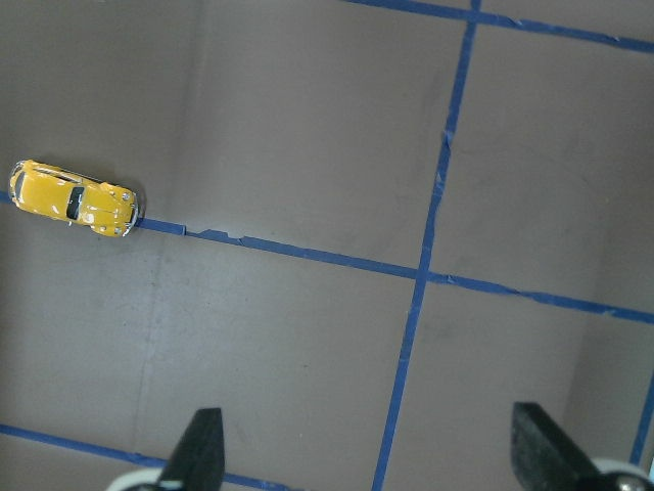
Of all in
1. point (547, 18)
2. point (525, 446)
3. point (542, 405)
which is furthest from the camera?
point (542, 405)

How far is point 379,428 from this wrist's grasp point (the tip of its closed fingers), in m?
0.336

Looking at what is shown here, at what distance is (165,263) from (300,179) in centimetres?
15.7

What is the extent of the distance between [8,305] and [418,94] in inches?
17.92

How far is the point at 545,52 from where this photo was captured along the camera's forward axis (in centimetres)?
42.9

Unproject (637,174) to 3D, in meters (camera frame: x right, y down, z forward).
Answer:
(0.283, -0.065, 0.436)

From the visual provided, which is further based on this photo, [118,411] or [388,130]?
[118,411]

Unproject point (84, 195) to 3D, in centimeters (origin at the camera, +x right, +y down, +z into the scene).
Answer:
(-22.0, -4.5, 42.7)

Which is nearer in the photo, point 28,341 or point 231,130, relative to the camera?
point 231,130

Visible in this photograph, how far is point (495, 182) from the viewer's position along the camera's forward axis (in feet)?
1.453

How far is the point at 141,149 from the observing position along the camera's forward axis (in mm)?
458

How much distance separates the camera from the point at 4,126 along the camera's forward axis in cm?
46.3

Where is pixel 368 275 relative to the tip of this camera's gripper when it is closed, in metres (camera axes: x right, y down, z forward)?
(0.026, -0.029, 0.297)

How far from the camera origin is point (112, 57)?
0.451 meters

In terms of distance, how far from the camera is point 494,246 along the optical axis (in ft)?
1.471

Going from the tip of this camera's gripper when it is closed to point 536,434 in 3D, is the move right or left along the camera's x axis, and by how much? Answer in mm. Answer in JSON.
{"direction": "right", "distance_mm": 44}

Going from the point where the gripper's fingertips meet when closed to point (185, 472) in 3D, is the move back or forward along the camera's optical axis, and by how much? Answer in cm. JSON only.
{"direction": "back", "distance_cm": 4.9}

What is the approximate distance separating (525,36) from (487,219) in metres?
0.168

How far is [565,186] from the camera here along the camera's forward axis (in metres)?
0.440

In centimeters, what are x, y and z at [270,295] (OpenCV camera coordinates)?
(-5.7, 4.8, 46.4)

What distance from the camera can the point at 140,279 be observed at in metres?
0.470

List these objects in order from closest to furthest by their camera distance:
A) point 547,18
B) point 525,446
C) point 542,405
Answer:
point 525,446
point 547,18
point 542,405

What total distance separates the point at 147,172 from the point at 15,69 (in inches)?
6.40

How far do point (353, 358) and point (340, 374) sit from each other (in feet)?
0.067

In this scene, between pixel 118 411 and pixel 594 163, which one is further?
pixel 118 411

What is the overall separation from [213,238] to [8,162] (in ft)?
0.713

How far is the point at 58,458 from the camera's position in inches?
19.32
